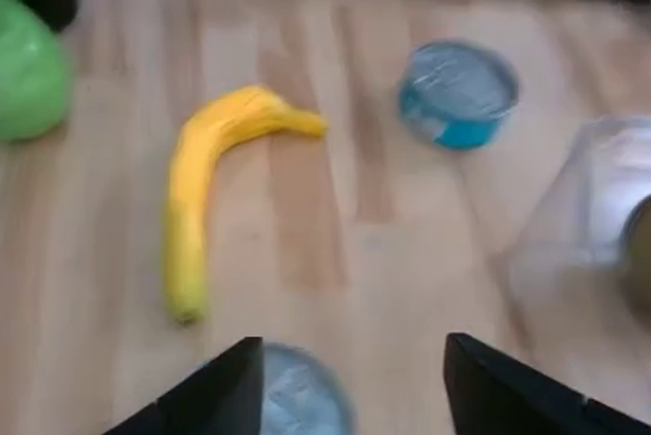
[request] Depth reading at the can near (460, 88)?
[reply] Around 373 mm.
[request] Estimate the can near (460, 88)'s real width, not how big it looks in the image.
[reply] Approximately 79 mm.
